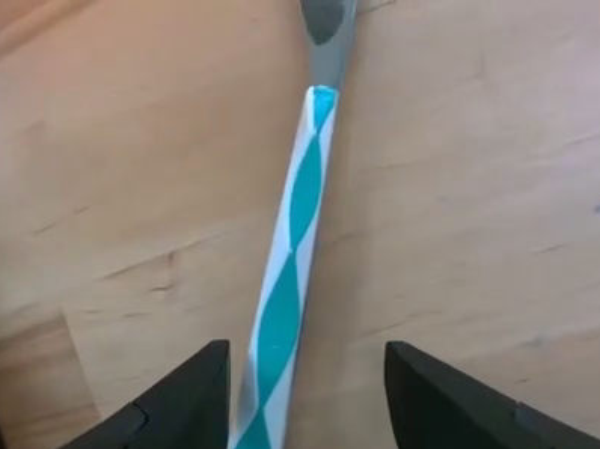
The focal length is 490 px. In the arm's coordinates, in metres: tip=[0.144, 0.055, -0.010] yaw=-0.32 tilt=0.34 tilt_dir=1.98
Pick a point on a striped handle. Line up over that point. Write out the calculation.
Striped handle: at (281, 302)
Where the gripper would land: (312, 356)
Error right in the picture ≈ -0.005 m
Error up in the picture ≈ 0.013 m
Picture right, in the arm's axes = (cos(yaw), sin(yaw)) = (cos(-0.32), sin(-0.32)) = (0.949, -0.315)
Picture up, in the arm's axes = (-sin(yaw), cos(yaw)) = (0.315, 0.949)
Move = error right · picture right + error up · picture up = -0.005 · (0.949, -0.315) + 0.013 · (0.315, 0.949) = (-0.001, 0.014) m
Target = tip + move = (0.144, 0.055) + (-0.001, 0.014) = (0.143, 0.069) m
Distance to move = √((-0.001)² + 0.014²) = 0.014 m
Lined up to begin with (within 0.02 m)? 0.014 < 0.02, so yes
